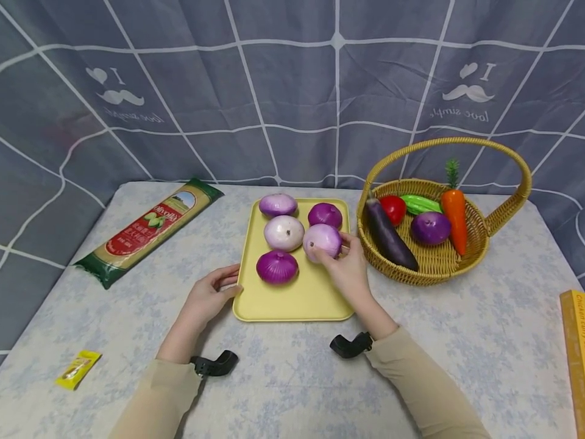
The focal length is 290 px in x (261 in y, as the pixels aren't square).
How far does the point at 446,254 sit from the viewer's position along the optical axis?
55.4 cm

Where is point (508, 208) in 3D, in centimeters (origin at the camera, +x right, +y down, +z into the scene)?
(36.3, -2.1, 44.1)

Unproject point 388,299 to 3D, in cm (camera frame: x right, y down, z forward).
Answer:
(17.8, 16.5, 51.4)

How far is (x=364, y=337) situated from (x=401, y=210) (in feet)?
0.962

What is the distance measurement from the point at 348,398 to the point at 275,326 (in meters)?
0.168

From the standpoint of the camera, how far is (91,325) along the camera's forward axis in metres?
0.535

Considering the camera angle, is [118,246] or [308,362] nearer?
[308,362]

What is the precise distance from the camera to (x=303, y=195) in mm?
694

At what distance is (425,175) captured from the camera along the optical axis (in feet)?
2.104

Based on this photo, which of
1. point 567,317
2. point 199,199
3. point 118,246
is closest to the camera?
point 567,317

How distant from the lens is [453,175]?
54.4 centimetres

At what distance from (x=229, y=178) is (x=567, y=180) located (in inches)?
30.20

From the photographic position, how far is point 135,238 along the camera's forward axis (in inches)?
24.16

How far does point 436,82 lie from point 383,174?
0.242 meters

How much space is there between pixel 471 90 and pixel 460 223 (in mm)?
273

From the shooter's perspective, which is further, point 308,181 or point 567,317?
point 308,181

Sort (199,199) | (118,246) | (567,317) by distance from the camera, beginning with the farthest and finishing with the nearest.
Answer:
(199,199) → (118,246) → (567,317)

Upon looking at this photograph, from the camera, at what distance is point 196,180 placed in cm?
71.5

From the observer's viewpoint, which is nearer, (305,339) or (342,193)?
(305,339)

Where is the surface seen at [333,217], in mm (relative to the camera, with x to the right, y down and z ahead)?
(84, -4, 573)

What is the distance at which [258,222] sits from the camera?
638mm

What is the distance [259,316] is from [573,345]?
53.0 centimetres

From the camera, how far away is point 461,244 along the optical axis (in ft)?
1.786
